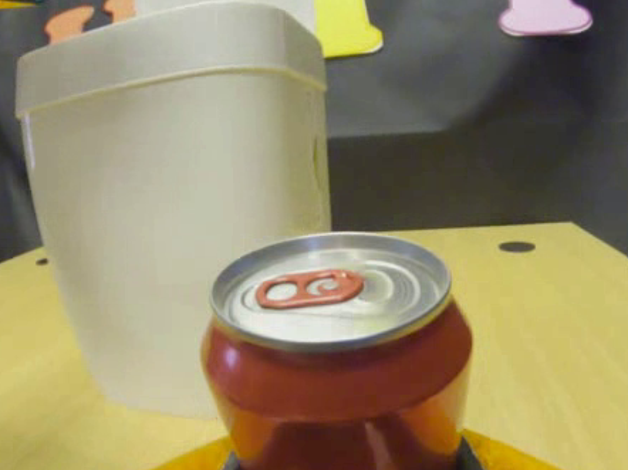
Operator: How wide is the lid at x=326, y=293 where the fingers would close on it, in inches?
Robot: 2.0 inches, roughly.
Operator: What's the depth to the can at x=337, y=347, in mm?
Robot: Close to 79 millimetres.
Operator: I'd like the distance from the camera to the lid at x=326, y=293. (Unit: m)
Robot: I'd estimate 0.092 metres.
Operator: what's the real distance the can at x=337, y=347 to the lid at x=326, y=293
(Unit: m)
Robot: Approximately 0.017 metres.
